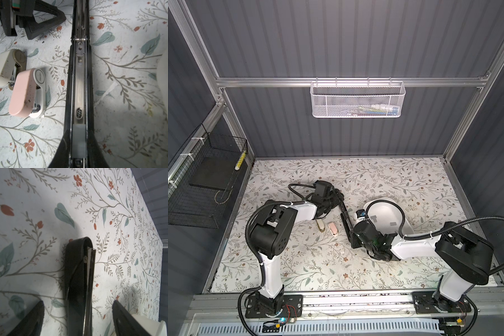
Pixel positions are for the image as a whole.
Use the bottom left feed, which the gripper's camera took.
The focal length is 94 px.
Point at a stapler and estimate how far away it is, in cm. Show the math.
Location: (78, 270)
Edge pixels: (64, 285), (92, 287)
Size in pixels = sqrt((92 - 64)**2 + (287 - 285)**2) = 28 px
True size ~ 3.3 cm
Depth = focal length * true size / size in pixels = 94 * 3.3 / 28 = 11.1 cm
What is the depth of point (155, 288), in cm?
44.1
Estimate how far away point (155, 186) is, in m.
0.32
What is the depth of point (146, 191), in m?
0.34
